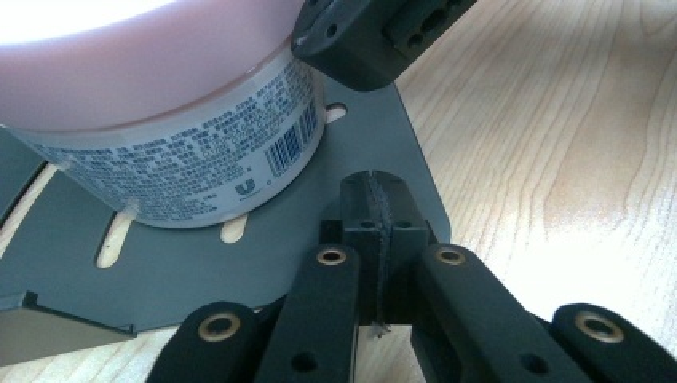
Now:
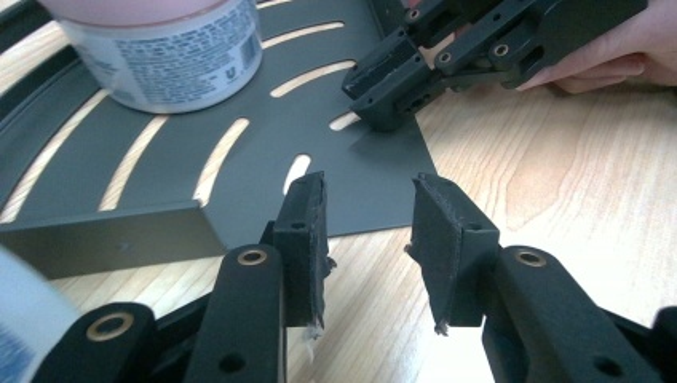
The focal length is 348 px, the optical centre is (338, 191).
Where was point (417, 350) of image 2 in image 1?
out of view
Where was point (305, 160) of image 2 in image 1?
hidden
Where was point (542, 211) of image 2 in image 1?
[602, 239]
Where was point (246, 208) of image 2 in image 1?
[170, 262]
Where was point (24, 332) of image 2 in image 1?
out of view
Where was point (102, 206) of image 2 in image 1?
out of view
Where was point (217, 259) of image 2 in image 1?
[125, 343]
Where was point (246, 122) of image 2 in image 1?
hidden
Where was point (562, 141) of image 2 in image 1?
[624, 127]
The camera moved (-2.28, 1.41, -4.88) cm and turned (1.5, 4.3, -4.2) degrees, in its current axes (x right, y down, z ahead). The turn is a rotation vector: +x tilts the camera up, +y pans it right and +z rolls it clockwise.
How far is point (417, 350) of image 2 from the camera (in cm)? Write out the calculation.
Match in image 1: out of view, so can't triangulate
Depth ~ 12.7 cm
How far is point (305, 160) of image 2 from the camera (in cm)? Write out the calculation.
Match in image 1: hidden, so can't triangulate
Depth ~ 17.0 cm
